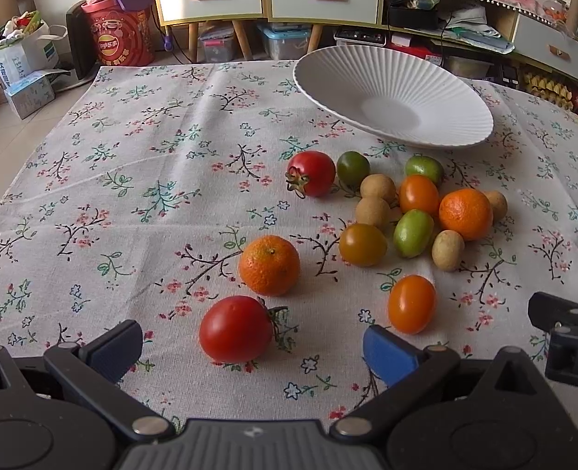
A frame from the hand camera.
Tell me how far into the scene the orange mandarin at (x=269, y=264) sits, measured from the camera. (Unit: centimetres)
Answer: 19.7 cm
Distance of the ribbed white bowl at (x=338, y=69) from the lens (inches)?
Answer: 14.0 in
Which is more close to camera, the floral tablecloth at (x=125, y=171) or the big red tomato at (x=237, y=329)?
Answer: The big red tomato
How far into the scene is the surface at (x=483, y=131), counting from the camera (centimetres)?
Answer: 28.0 cm
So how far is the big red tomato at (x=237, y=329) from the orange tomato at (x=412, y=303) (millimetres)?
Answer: 99 mm
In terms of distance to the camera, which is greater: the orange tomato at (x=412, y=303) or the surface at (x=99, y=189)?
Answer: The surface at (x=99, y=189)
